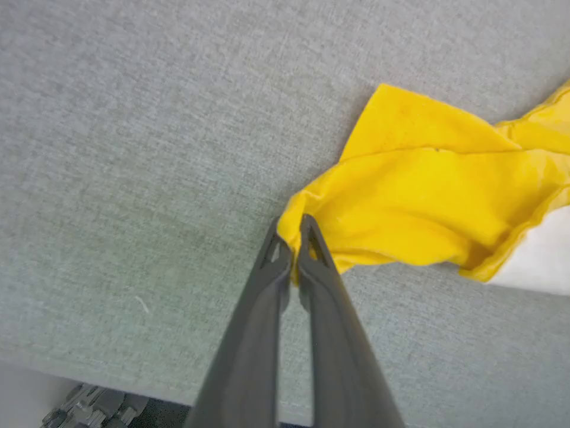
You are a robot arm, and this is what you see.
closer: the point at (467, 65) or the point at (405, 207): the point at (405, 207)
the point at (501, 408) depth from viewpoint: 16.7 cm
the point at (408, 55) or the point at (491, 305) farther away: the point at (491, 305)
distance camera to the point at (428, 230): 12.2 cm
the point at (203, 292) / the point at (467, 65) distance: 16.7 cm
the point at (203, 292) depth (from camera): 11.9 cm
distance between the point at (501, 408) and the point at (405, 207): 15.0 cm
